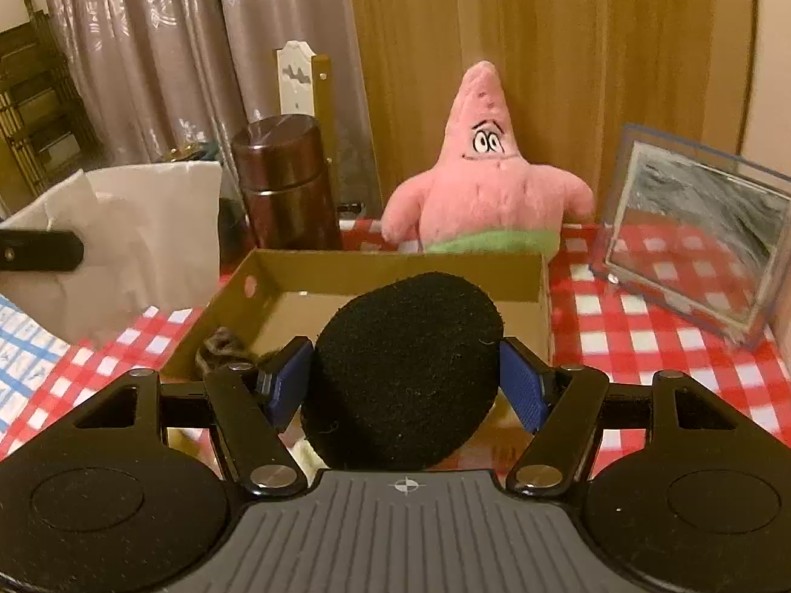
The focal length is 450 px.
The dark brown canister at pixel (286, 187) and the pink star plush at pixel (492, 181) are 0.22 m apart.
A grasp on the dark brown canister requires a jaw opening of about 0.10 m.
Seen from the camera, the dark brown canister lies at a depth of 0.49 m.
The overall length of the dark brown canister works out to 0.16 m.
